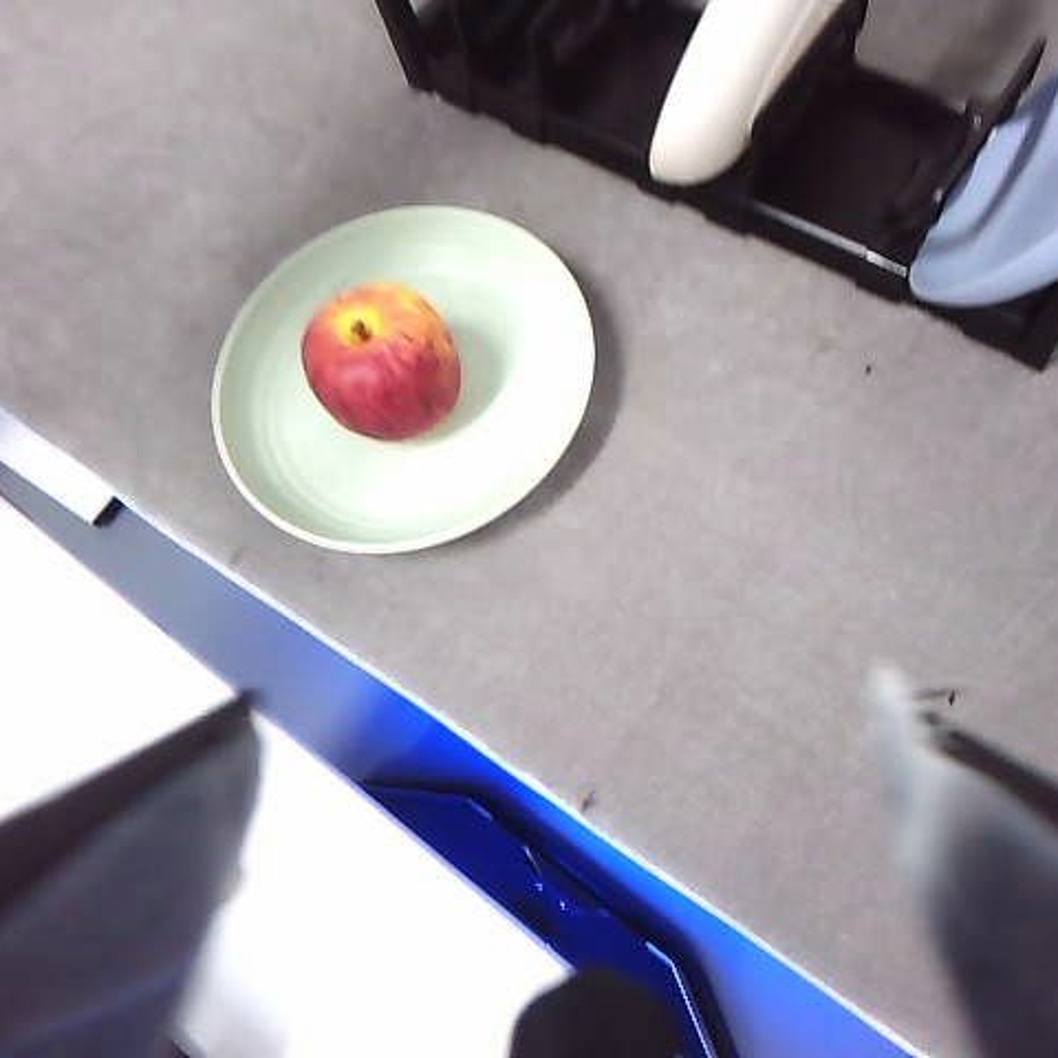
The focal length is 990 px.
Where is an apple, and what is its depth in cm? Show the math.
Position in the image: (375, 347)
Edges: (346, 291), (417, 433)
Apparent span = sqrt((417 - 346)^2 + (433 - 291)^2) = 159 px
Actual span: about 7.5 cm
Depth = focal length * actual span / apparent span = 990 * 7.5 / 159 = 46.7 cm
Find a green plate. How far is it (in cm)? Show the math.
Position in the image: (342, 490)
Edges: (238, 489), (567, 270)
Apparent span = sqrt((567 - 238)^2 + (489 - 270)^2) = 395 px
Actual span: about 19.9 cm
Depth = focal length * actual span / apparent span = 990 * 19.9 / 395 = 49.9 cm
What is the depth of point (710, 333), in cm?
51.2
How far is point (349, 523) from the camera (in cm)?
49.1
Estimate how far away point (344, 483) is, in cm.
50.6
